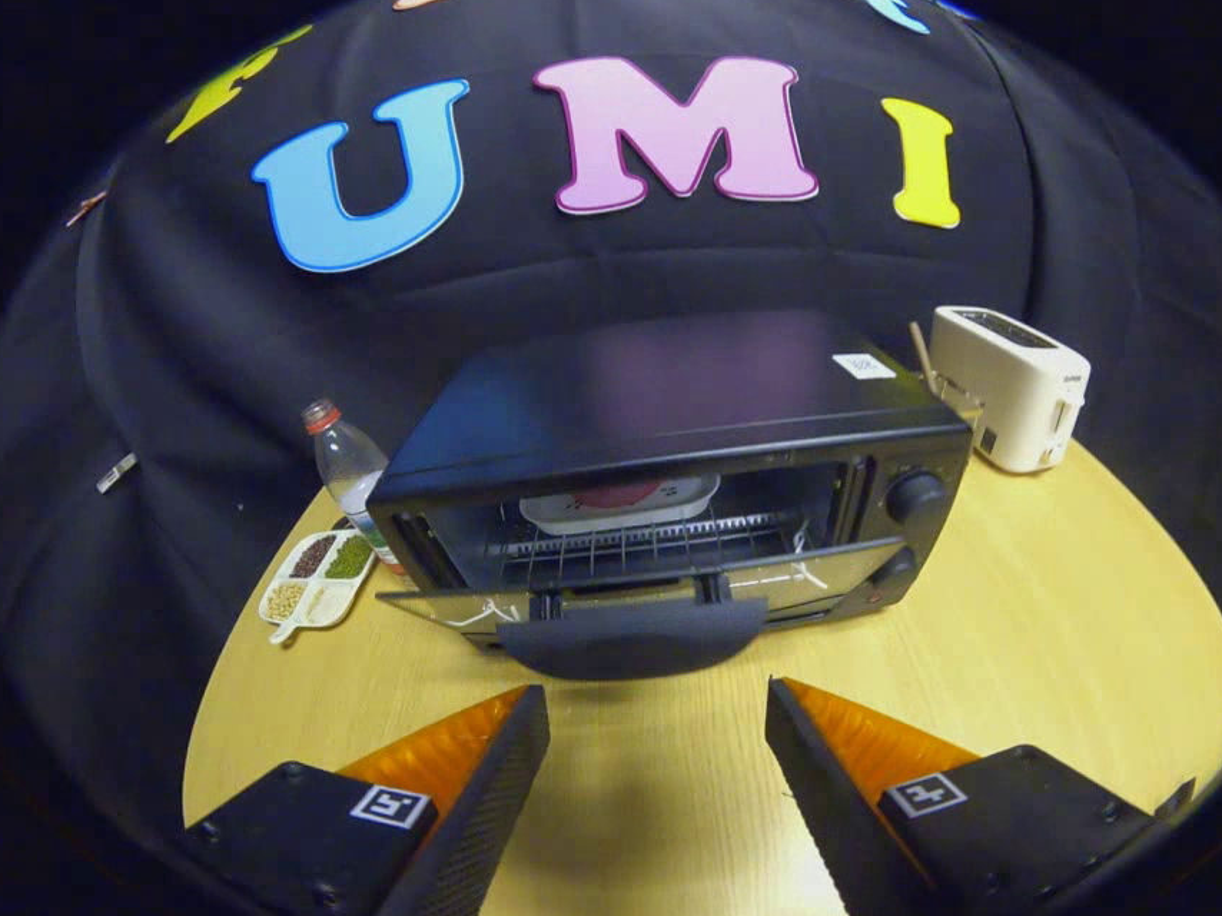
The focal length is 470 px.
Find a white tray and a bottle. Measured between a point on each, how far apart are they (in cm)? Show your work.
White tray: at (678, 500), depth: about 34.2 cm
Bottle: at (348, 457), depth: about 34.7 cm
Gap in the image plane: about 29.0 cm
Depth gap = 34.7 - 34.2 = 0.5 cm
Straight-line distance = sqrt(gap in the image plane^2 + depth gap^2) = sqrt(29.0^2 + 0.5^2) = 29.0 cm
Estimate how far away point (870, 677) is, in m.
0.281
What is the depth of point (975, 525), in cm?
38.3
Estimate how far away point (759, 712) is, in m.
0.273
